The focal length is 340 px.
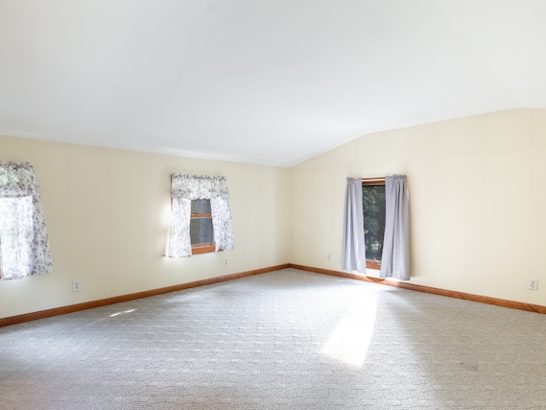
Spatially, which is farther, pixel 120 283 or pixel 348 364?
pixel 120 283

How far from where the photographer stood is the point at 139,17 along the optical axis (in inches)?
79.7

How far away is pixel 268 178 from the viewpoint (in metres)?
6.17

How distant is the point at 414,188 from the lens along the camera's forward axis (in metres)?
4.83

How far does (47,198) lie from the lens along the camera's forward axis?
372 cm

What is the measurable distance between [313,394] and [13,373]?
2219 millimetres

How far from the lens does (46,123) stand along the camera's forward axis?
3.31 metres

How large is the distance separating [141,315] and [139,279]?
2.58ft

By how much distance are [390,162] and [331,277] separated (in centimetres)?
215

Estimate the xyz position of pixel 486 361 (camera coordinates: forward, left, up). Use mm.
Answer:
(2676, -1735, -1267)

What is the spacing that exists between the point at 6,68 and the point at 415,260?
4.95m

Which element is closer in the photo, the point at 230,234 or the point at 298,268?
the point at 230,234

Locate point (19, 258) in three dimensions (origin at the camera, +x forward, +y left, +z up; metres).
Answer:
(3.48, 2.57, -0.55)

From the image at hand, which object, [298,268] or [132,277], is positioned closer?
[132,277]

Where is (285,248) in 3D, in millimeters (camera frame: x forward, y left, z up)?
(6519, -248, -840)

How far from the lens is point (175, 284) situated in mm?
4853

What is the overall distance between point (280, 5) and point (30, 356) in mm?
3276

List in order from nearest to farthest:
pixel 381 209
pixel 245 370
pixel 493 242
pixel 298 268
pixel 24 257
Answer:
1. pixel 245 370
2. pixel 24 257
3. pixel 493 242
4. pixel 381 209
5. pixel 298 268

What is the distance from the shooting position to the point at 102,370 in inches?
102

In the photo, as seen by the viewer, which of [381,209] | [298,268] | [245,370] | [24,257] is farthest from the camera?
[298,268]

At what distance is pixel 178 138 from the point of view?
13.7 ft

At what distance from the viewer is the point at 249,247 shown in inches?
233

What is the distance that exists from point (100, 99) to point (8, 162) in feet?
4.27
